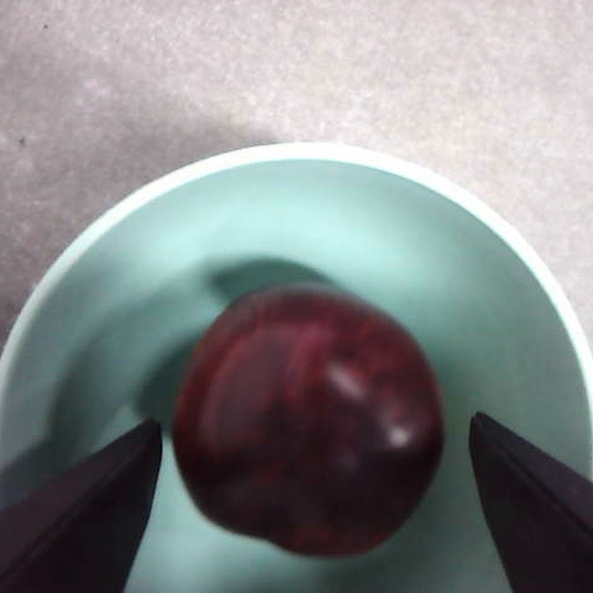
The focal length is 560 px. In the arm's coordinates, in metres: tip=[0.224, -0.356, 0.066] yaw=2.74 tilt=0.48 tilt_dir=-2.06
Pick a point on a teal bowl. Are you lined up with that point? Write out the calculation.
Teal bowl: at (284, 155)
Where the gripper would land: (322, 432)
Gap right in the image ≈ -0.008 m
Gap up in the image ≈ 0.055 m
Image right, in the arm's axes = (cos(yaw), sin(yaw)) = (cos(2.74), sin(2.74)) = (-0.920, 0.391)
Image up, in the arm's axes = (-sin(yaw), cos(yaw)) = (-0.391, -0.920)
Move = gap right · image right + gap up · image up = -0.008 · (-0.920, 0.391) + 0.055 · (-0.391, -0.920) = (-0.014, -0.054) m
Target = tip + move = (0.224, -0.356) + (-0.014, -0.054) = (0.210, -0.410) m
Distance to move = √((-0.014)² + (-0.054)²) = 0.056 m
Lined up (within 0.02 m)? 0.056 ≥ 0.02, so no
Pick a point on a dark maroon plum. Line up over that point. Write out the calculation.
Dark maroon plum: at (309, 372)
Where the gripper would land: (322, 432)
Gap right in the image ≈ -0.003 m
Gap up in the image ≈ 0.013 m
Image right, in the arm's axes = (cos(yaw), sin(yaw)) = (cos(2.74), sin(2.74)) = (-0.920, 0.391)
Image up, in the arm's axes = (-sin(yaw), cos(yaw)) = (-0.391, -0.920)
Move = gap right · image right + gap up · image up = -0.003 · (-0.920, 0.391) + 0.013 · (-0.391, -0.920) = (-0.002, -0.013) m
Target = tip + move = (0.224, -0.356) + (-0.002, -0.013) = (0.222, -0.369) m
Distance to move = √((-0.002)² + (-0.013)²) = 0.013 m
Already lined up (within 0.02 m)? 0.013 < 0.02, so yes
